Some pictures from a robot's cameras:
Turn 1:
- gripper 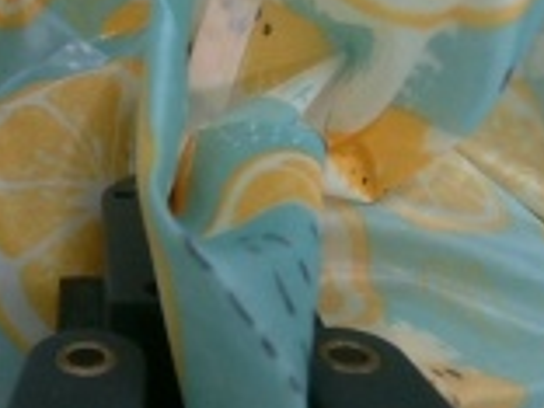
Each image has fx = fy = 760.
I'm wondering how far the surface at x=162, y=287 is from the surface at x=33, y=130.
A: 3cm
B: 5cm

B: 5cm

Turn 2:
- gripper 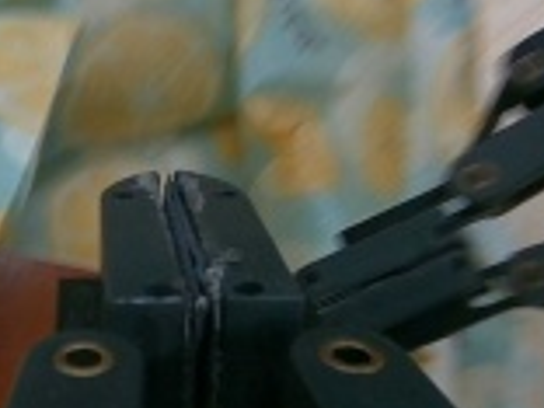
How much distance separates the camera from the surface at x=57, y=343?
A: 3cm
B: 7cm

B: 7cm

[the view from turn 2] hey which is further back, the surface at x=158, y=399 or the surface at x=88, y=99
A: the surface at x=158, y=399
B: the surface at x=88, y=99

B: the surface at x=88, y=99

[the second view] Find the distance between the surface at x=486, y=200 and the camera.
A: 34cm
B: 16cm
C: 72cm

B: 16cm

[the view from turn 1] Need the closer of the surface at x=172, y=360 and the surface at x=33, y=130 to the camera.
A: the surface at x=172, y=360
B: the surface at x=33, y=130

A: the surface at x=172, y=360

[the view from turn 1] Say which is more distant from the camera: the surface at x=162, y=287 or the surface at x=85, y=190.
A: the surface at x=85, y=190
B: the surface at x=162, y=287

A: the surface at x=85, y=190

